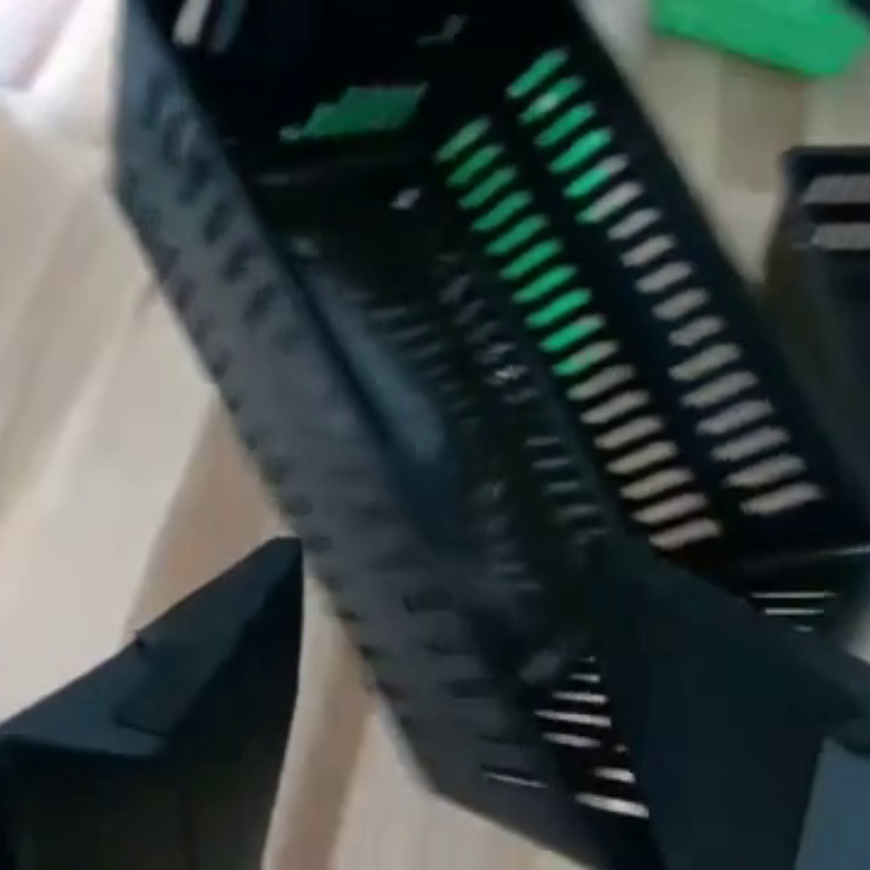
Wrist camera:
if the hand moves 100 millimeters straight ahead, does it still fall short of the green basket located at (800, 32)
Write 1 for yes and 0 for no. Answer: 1
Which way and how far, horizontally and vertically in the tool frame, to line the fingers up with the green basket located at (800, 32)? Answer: Shift 7.1 inches right and 4.3 inches up.
